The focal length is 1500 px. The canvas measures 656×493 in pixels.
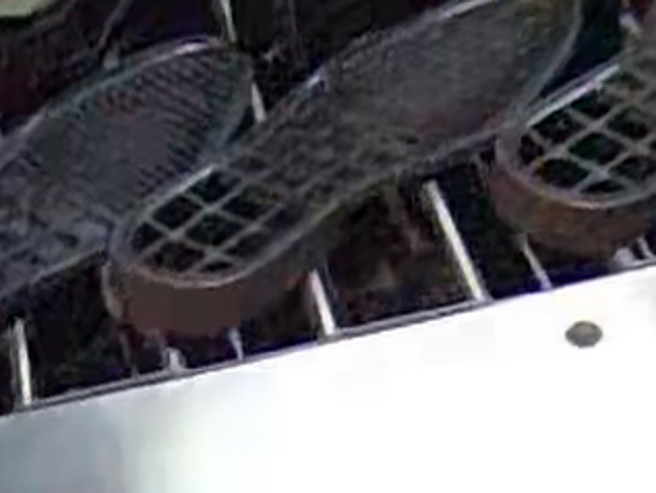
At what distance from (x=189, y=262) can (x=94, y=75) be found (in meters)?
0.152

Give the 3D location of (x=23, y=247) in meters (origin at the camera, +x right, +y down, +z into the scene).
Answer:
(-0.136, 0.000, 0.661)

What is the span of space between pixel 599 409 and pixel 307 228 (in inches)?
6.42

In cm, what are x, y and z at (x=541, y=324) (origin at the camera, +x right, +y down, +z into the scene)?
(7.9, 3.0, 58.2)

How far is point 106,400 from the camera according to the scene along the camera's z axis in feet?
1.860

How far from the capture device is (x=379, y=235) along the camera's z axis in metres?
0.667

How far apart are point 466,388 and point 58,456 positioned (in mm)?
153

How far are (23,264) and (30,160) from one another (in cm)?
7.4

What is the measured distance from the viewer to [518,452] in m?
0.554

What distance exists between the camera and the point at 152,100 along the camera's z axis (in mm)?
726

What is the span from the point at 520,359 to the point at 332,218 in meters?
0.132

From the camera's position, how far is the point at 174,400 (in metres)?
0.565

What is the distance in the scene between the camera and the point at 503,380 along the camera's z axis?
567 mm

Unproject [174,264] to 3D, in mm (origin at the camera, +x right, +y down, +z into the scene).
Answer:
(-65, 7, 637)

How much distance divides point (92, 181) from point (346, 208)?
0.119 metres

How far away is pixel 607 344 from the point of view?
0.576 meters

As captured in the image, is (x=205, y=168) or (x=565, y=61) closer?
(x=205, y=168)

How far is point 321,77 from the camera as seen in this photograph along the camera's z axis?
2.453 ft

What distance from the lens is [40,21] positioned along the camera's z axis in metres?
0.736
